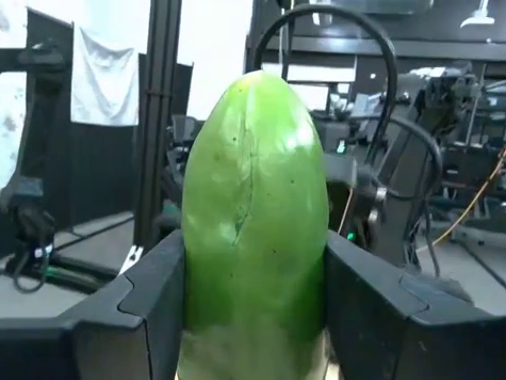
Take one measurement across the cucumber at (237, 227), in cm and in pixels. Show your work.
Real size ≈ 3.9 cm
Edges: (181, 227), (326, 229)
Size in pixels = √((326 − 181)² + (229 − 227)²) = 145 px
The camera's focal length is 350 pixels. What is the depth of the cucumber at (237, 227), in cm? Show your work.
Distance = focal length × real size / size in pixels = 350 × 3.9 / 145 = 9.4 cm
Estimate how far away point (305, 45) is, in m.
4.251
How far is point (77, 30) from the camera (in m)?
2.894
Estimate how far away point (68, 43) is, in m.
2.790
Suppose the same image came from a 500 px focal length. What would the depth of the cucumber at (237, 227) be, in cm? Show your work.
Distance = focal length × real size / size in pixels = 500 × 3.9 / 145 = 13.4 cm
